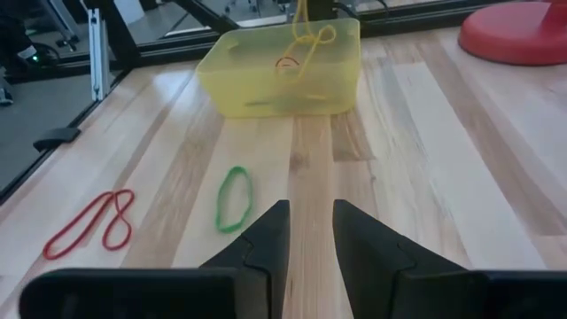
Hey, is the hand aimed at the bin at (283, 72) to within about 23 mm? Yes or no?
no
what's the forward distance to the bin from the fingertips along the approach axis
Answer in millimetres.
228
